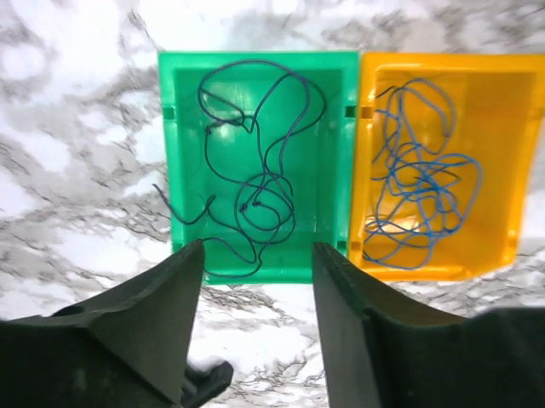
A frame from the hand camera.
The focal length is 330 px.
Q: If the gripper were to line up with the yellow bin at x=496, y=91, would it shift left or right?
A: Right
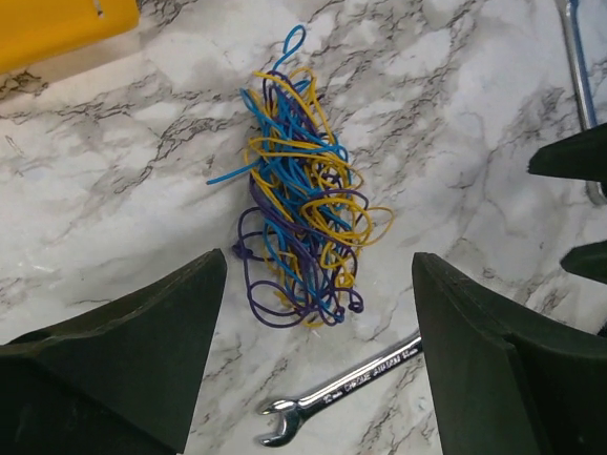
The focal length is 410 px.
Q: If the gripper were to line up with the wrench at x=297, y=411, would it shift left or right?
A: Left
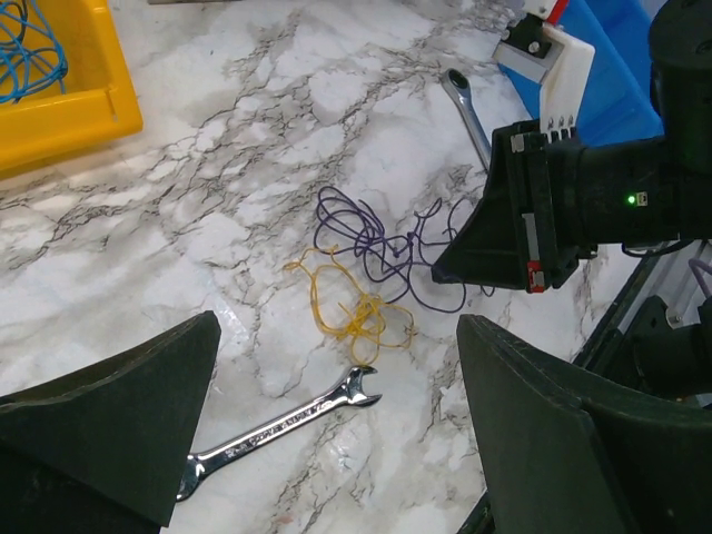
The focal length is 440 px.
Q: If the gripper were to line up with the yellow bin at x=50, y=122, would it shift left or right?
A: Left
